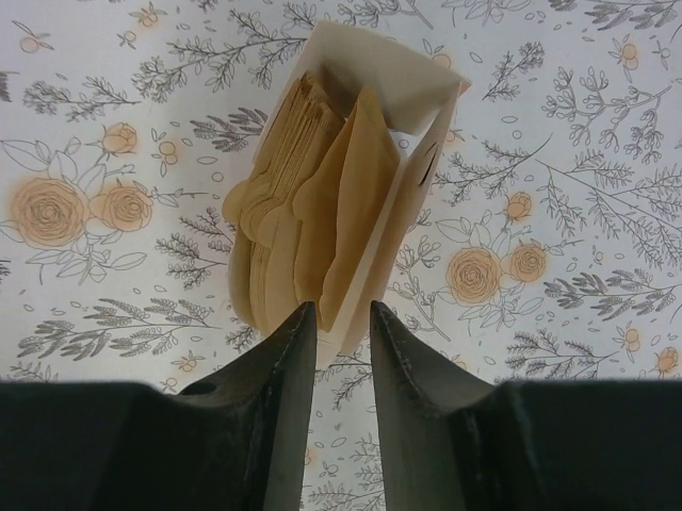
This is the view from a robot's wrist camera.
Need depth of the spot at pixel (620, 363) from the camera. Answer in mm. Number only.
307

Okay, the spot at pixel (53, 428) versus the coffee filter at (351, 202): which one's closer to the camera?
spot at pixel (53, 428)

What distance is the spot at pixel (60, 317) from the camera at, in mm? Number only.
239

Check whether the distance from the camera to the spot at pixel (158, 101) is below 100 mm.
no

